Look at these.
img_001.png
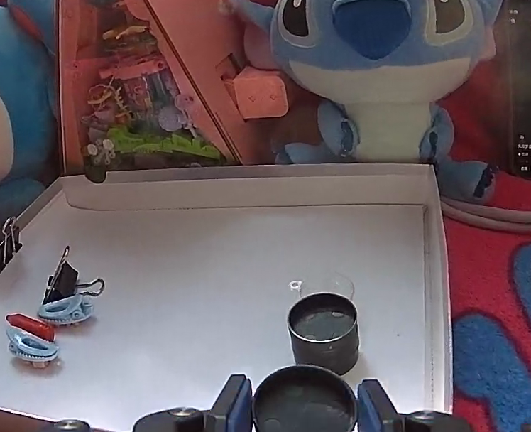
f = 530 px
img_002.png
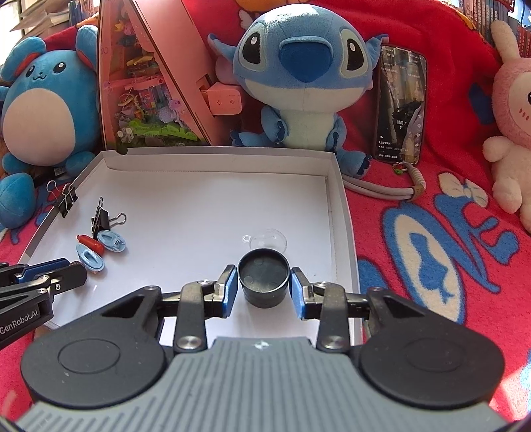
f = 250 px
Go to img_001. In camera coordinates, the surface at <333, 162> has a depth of 36.9 centimetres.
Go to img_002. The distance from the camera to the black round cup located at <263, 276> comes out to 14.5 centimetres.
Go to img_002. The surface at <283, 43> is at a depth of 17.8 centimetres.
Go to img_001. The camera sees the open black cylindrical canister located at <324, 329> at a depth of 25.0 centimetres.
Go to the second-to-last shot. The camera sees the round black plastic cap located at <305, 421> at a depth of 13.9 centimetres.
